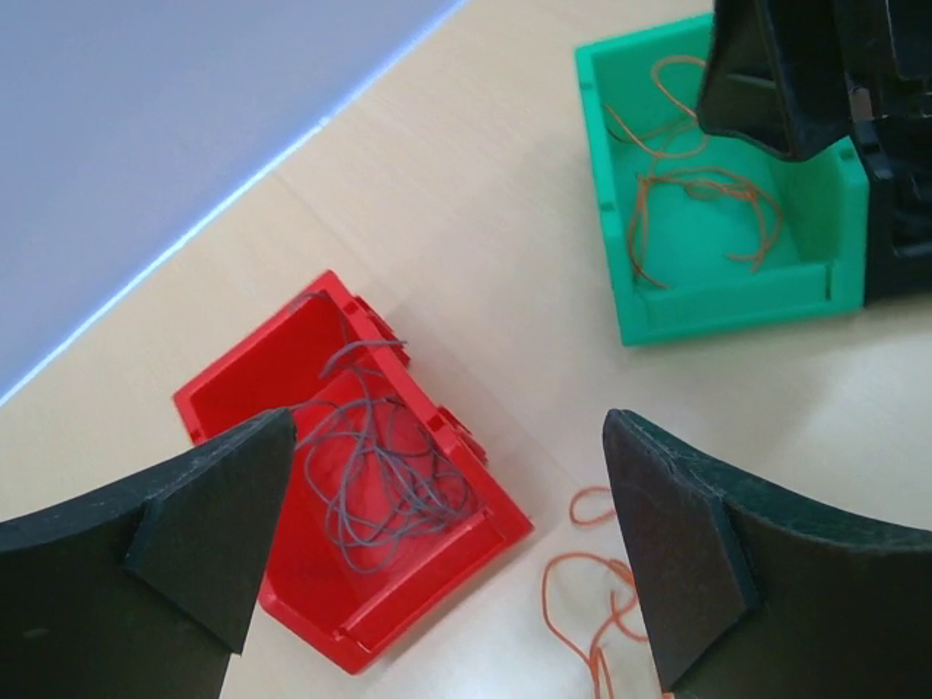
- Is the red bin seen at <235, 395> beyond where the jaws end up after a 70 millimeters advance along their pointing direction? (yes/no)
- yes
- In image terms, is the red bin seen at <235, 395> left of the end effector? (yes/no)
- yes
